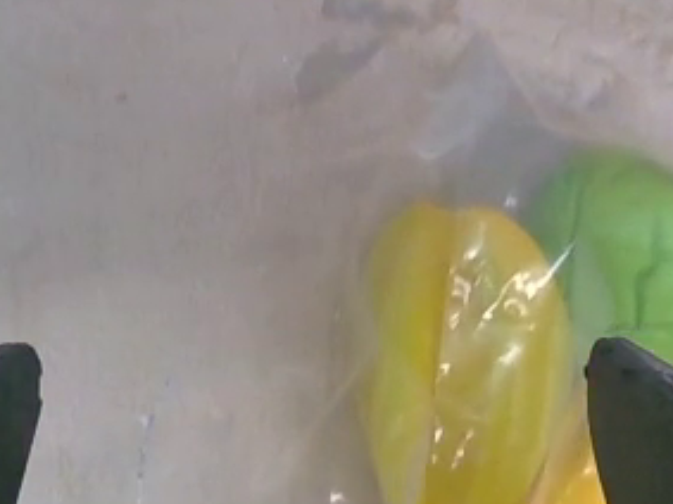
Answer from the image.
Report the depth value at the point at (609, 169).
=> ~261 millimetres
Range to the point at (602, 86)?
=> ~323 millimetres
Find the depth of the point at (124, 193).
=> ~261 millimetres
Could you check if the point at (98, 217) is closer to the camera than 110 millimetres? Answer yes or no.
=> no
